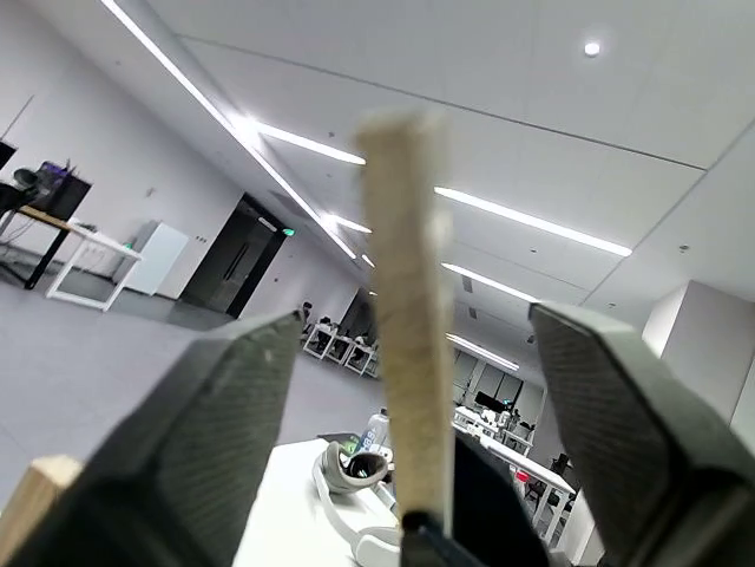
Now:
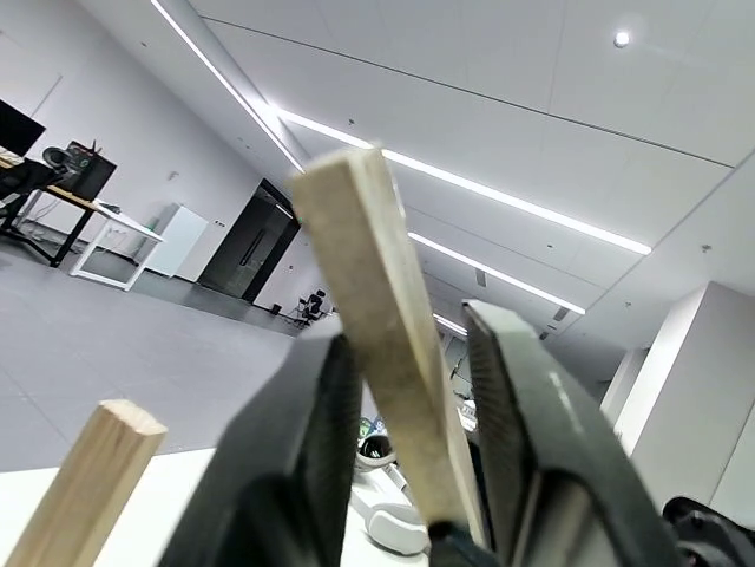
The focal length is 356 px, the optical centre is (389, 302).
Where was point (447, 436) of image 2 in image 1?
moved
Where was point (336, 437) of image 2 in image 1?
on the gripper
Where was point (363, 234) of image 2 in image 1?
moved
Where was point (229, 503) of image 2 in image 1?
on the gripper
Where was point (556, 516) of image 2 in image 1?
on the gripper
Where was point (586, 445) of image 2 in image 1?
on the gripper
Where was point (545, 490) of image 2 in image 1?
on the gripper
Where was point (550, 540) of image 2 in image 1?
on the gripper
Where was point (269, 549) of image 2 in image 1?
on the gripper
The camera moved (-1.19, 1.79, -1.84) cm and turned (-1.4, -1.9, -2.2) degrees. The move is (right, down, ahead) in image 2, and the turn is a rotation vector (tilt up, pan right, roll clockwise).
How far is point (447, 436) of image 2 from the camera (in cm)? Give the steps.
In image 1: it moved, so can't triangulate
Estimated depth ≈ 9.0 cm
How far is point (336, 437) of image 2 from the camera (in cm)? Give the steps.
In image 1: it moves with the camera, so can't triangulate
Estimated depth ≈ 7.1 cm
